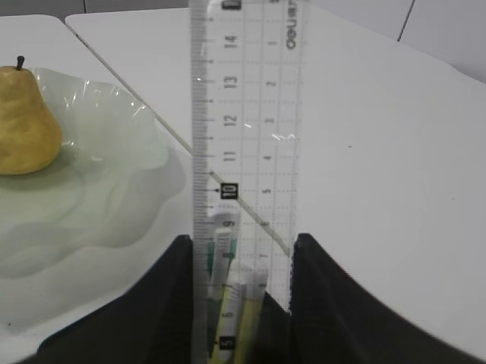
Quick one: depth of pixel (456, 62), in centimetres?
Estimated at 73.6 cm.

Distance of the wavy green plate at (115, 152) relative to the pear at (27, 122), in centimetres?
roughly 7.4 cm

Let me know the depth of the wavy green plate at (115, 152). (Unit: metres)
About 0.340 m from the camera.

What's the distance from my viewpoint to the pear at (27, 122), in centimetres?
Close to 29.0 cm.

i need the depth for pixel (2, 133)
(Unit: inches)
I'd say 11.1 in.

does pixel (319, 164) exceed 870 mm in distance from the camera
no

